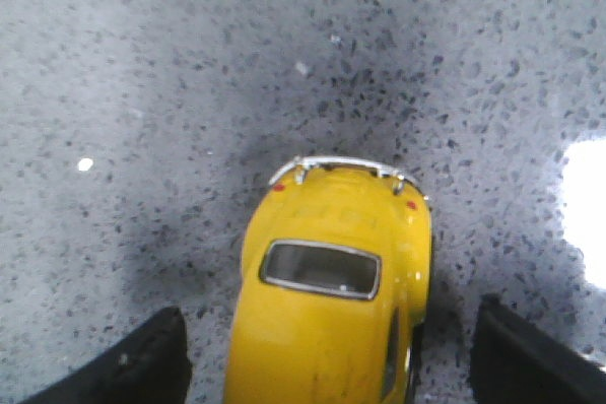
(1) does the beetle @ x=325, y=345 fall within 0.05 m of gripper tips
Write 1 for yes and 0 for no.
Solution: 1
